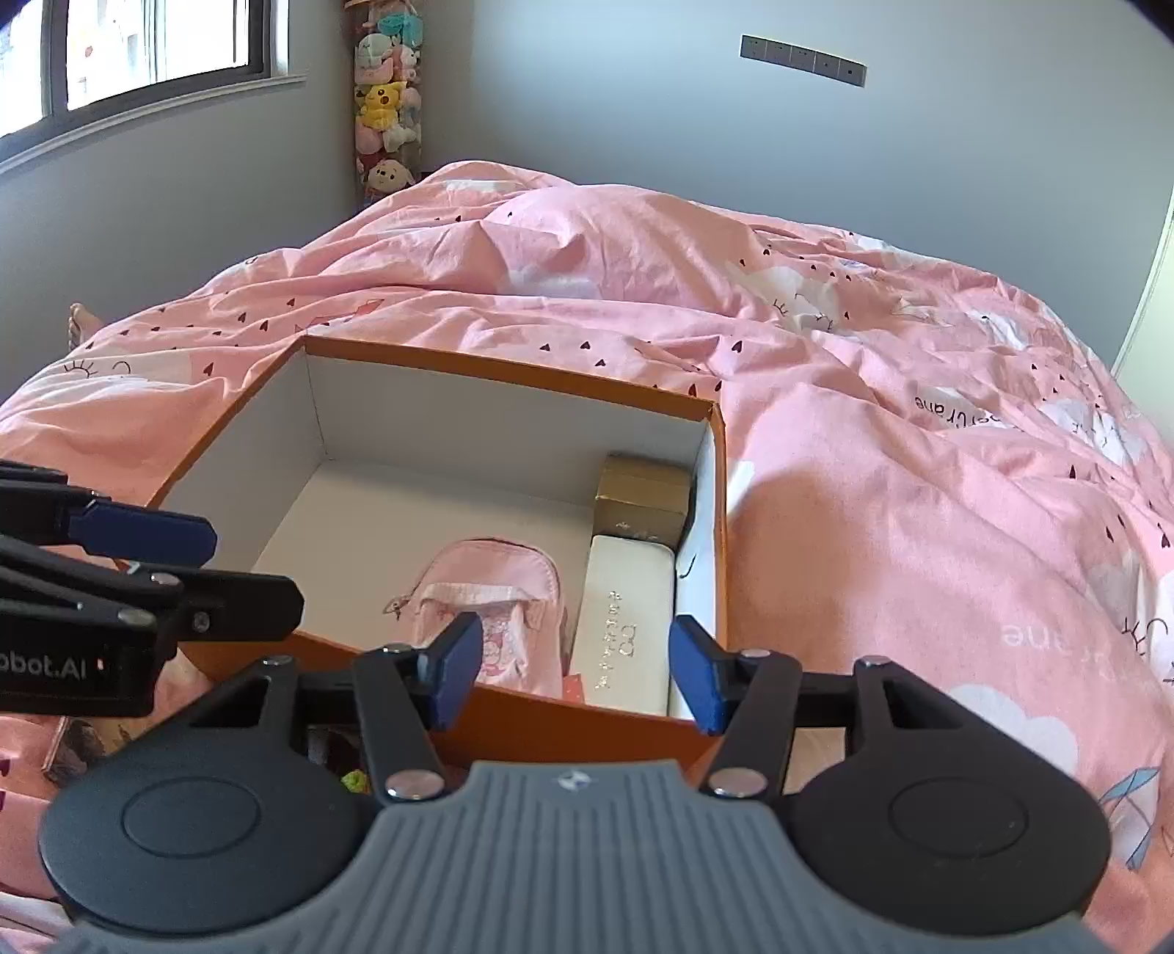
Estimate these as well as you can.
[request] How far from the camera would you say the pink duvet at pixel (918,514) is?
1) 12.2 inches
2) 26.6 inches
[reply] 1
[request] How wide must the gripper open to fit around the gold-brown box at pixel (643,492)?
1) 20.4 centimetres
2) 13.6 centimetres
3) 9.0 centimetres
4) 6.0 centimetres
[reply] 4
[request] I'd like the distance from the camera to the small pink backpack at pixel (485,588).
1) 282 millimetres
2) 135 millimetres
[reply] 1
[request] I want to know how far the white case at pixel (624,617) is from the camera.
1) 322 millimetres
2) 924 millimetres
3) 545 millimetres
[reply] 1
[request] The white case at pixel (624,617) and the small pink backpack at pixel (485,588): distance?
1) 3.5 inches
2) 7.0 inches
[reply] 1
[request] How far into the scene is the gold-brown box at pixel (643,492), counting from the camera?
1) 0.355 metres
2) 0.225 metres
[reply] 1
